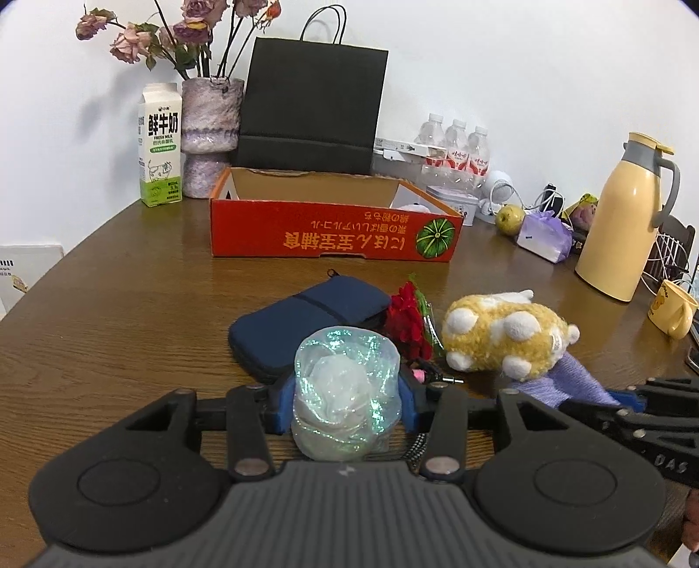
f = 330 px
Question: Let me know the depth of the open red cardboard box at pixel x=332, y=231. [mm] Tell me briefly.
Answer: About 388 millimeters from the camera.

Question: Length of the straight line joining the yellow thermos at pixel x=624, y=218 and the milk carton at pixel x=160, y=146 in mm? Tell me briefly.
Answer: My estimate is 842 millimeters.

Question: Which sits further from the lens, the yellow thermos at pixel x=624, y=218 or the red fabric flower at pixel x=408, y=321? Tell me briefly.
Answer: That's the yellow thermos.

Question: which one is more distant the milk carton at pixel x=160, y=146 or the plush at pixel x=502, y=334
Tell me briefly.
Answer: The milk carton is further away.

Question: Give me the depth of the iridescent wrapped white flower at pixel x=347, y=393. [mm] Tell me briefly.
Answer: Somewhere near 126 millimeters.

Question: Nearer to camera: the point at x=269, y=319, or the pear at pixel x=508, y=218? Tell me briefly.
Answer: It's the point at x=269, y=319.

Question: Camera-to-black paper bag at pixel x=312, y=111 range in mm? Tell me briefly.
Answer: Close to 538 millimeters.

Question: Which is closer to the camera if you compare the point at x=334, y=351 and the purple tissue pack at pixel x=543, y=236? Tell me briefly.
Answer: Pretty sure it's the point at x=334, y=351.

